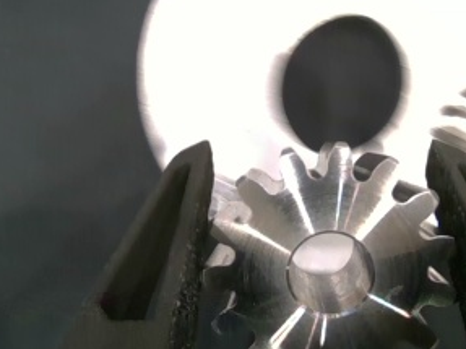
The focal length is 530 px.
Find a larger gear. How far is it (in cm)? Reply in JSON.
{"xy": [323, 281], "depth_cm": 10.0}
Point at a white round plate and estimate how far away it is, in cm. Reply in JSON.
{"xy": [213, 68], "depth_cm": 18.6}
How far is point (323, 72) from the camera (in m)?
0.19
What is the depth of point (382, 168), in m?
0.10
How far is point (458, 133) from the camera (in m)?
0.19
